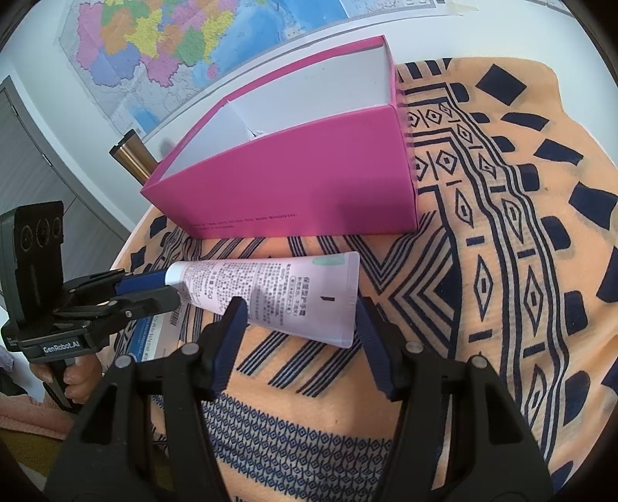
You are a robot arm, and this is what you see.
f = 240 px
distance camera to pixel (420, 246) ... 15.4 cm
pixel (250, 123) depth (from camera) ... 39.2 cm
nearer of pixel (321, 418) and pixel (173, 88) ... pixel (321, 418)
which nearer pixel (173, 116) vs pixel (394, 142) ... pixel (394, 142)
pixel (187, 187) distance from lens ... 19.9 cm
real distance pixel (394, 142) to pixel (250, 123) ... 35.8 cm
